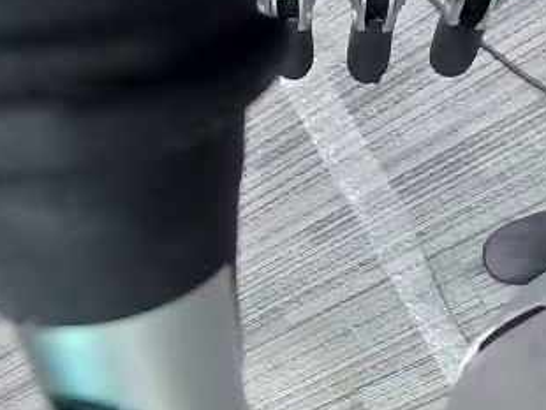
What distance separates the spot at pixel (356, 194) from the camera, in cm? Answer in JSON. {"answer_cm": 61.8}
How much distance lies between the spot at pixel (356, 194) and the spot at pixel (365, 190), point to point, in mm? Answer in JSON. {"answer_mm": 11}
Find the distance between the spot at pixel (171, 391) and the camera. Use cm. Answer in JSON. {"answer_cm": 7.0}
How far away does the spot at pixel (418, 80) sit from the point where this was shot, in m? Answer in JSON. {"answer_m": 0.597}
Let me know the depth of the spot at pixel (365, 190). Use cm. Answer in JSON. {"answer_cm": 61.5}
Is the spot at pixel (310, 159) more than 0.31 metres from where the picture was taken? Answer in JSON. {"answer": true}
